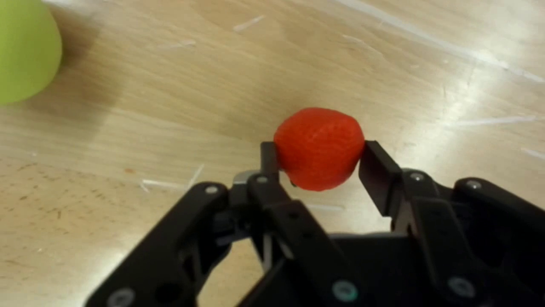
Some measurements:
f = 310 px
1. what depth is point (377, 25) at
Approx. 19.8 cm.
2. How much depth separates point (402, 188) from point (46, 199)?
Approx. 7.0 cm.
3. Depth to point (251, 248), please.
Approx. 21.0 cm.
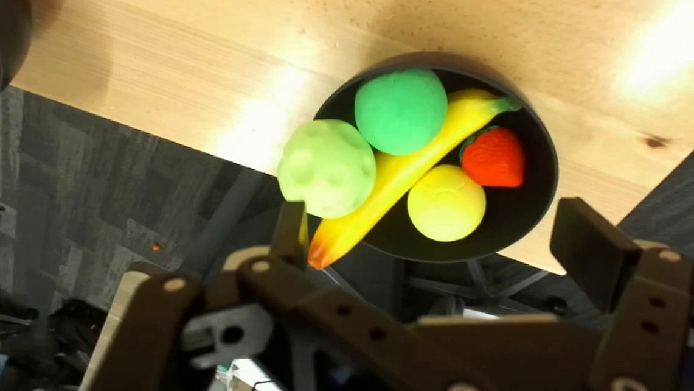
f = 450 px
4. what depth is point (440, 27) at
Approx. 30.1 cm.
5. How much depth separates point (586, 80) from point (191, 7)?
Approx. 5.3 cm.
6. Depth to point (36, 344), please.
Approx. 265.4 cm.
